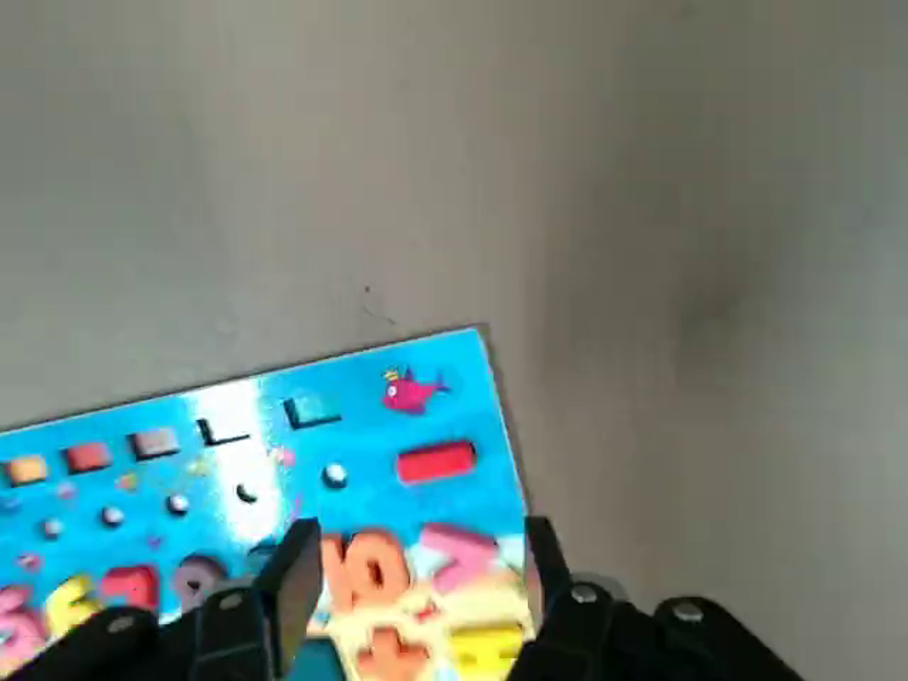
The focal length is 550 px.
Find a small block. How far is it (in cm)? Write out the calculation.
Pixel: (427, 464)
Opposite edges: (396, 470), (475, 455)
Size in the image = √((475 − 396)² + (470 − 455)²) = 80 px
True size ≈ 3.6 cm
Distance = focal length × true size ÷ size in the image = 550 × 3.6 ÷ 80 = 24.8 cm
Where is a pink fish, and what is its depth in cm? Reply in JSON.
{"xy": [407, 396], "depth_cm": 23.9}
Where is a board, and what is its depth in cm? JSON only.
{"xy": [149, 502], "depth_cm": 26.5}
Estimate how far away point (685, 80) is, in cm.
20.6
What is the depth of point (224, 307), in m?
0.24
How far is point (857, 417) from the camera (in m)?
0.23
